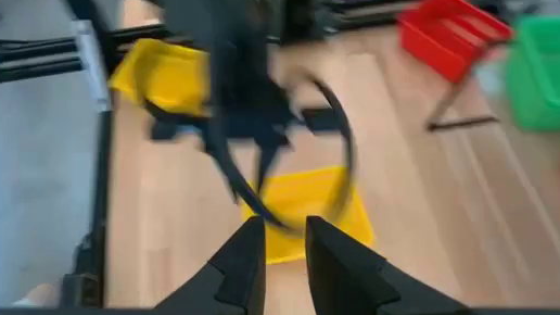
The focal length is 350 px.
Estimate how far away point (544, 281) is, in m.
0.444
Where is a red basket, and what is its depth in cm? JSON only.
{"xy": [448, 28], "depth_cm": 62.8}
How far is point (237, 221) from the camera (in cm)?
51.4
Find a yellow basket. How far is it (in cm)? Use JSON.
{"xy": [176, 83], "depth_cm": 61.6}
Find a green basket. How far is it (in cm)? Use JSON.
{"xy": [545, 96], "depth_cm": 35.1}
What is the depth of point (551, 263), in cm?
45.3
